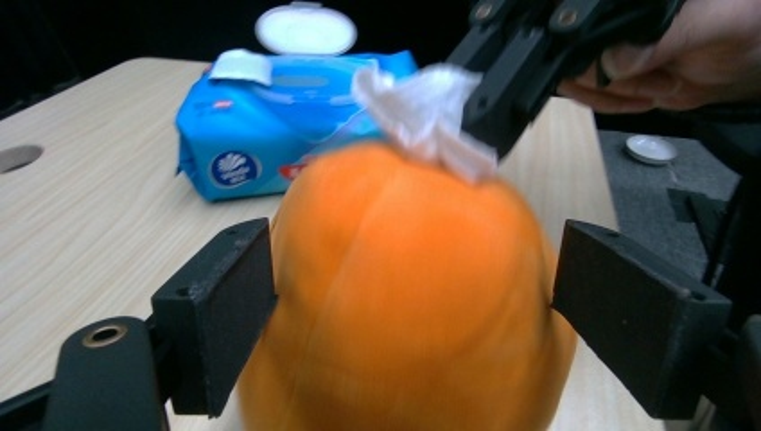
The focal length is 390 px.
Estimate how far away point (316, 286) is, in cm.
9.1
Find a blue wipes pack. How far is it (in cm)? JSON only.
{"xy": [270, 126], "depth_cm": 26.9}
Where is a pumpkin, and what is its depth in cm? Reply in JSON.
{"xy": [404, 297], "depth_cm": 9.3}
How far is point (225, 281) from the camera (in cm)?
7.0
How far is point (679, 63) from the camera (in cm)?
16.6
